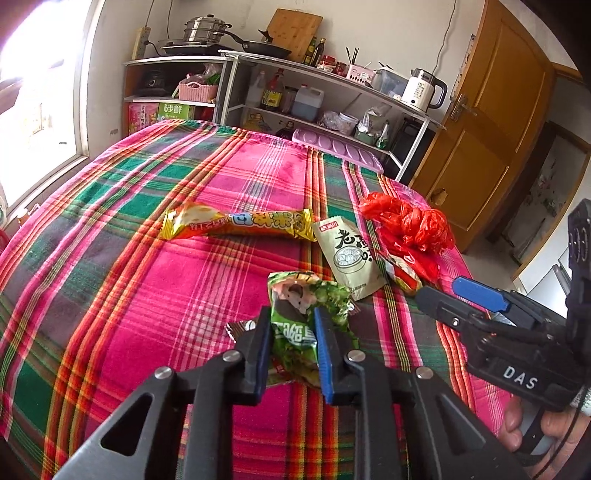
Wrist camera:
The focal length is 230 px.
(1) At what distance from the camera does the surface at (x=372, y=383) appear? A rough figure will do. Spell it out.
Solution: Six centimetres
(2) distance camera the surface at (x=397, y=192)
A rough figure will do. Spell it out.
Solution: Thirty-nine centimetres
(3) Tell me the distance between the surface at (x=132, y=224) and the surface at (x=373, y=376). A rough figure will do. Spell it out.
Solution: Twenty-one centimetres
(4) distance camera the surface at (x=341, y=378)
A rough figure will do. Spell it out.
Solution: Seven centimetres
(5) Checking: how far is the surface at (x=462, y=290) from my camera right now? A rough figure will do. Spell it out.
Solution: Sixteen centimetres
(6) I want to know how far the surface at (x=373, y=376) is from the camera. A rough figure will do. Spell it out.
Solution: Six centimetres
